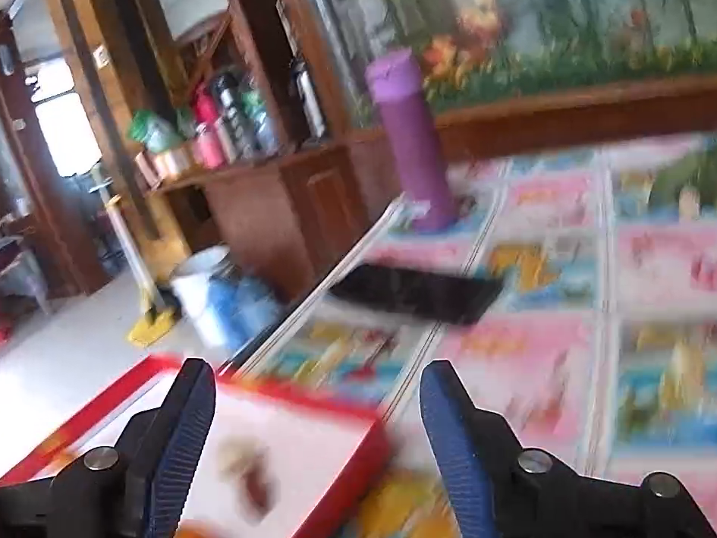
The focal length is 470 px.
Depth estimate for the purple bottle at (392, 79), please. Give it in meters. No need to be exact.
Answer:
Around 0.50 meters.
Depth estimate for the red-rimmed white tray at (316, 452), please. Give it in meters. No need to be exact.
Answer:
Around 0.28 meters.
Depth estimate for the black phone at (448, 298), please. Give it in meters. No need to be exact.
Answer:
Around 0.40 meters.
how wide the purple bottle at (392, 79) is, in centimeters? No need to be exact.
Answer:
Around 6 centimeters.
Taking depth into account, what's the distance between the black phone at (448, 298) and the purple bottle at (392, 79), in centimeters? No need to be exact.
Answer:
Around 26 centimeters.
